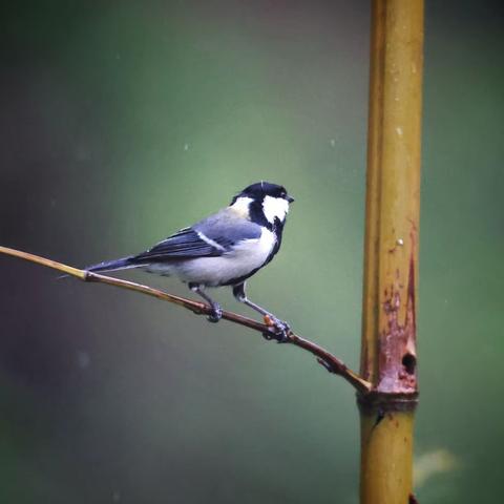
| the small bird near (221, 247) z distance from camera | 31 in |
